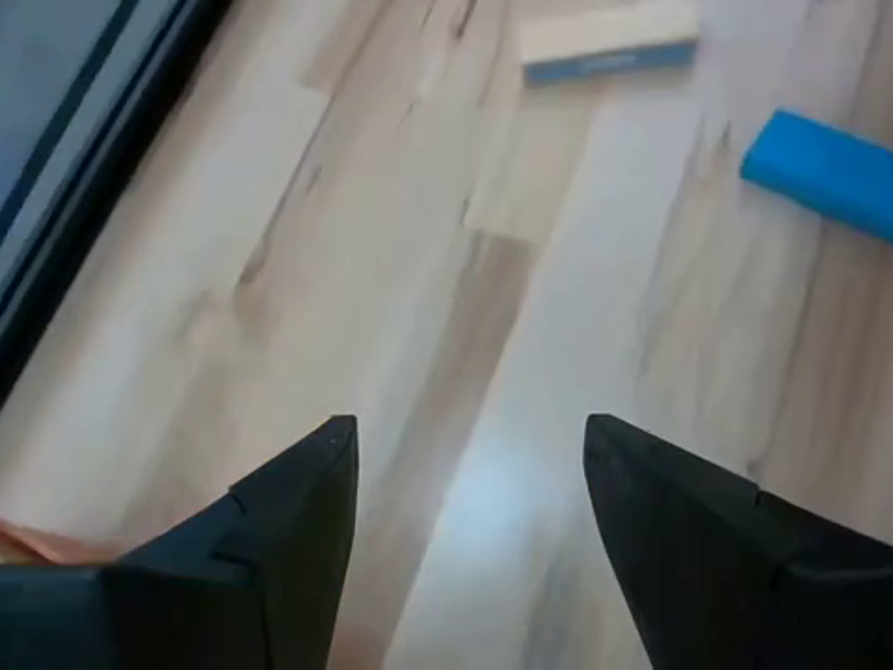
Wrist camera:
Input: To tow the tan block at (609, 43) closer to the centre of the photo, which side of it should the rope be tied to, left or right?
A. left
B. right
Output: A.
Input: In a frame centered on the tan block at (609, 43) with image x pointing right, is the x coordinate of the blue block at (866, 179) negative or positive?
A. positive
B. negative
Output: A.
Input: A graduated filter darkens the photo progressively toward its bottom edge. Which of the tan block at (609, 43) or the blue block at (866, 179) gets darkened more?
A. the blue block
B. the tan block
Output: A.
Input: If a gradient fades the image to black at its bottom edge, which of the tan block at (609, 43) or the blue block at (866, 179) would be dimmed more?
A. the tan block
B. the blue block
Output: B.
